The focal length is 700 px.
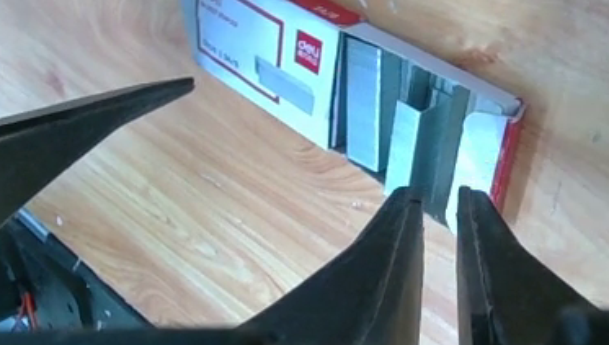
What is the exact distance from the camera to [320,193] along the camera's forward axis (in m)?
0.23

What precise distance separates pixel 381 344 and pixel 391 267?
0.02 meters

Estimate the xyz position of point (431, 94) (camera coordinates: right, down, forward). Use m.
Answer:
(0.031, -0.019, 0.167)

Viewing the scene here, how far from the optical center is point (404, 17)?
0.18 metres

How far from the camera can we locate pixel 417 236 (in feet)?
0.42

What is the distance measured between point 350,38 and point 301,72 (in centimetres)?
2.2

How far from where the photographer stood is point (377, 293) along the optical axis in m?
0.09

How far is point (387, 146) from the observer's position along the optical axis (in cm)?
18.5

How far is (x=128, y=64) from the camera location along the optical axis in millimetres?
305

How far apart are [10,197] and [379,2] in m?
0.10

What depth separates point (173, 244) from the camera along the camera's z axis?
0.34 metres

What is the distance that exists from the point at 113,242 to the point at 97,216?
18 mm

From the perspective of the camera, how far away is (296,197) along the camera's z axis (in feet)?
0.80

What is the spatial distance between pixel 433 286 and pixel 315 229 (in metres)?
0.05

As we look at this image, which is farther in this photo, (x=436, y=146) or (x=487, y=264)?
(x=436, y=146)

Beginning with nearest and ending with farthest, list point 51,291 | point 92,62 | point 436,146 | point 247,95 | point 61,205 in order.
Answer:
point 436,146 → point 247,95 → point 92,62 → point 61,205 → point 51,291

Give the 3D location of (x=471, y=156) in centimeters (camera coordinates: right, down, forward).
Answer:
(4.0, -0.4, 16.3)

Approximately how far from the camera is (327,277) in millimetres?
97

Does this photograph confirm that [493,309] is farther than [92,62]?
No

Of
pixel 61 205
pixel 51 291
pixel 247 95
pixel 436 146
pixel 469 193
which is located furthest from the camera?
pixel 51 291

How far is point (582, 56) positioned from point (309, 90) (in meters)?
0.08

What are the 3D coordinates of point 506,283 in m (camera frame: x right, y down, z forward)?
(0.026, 0.014, 0.089)
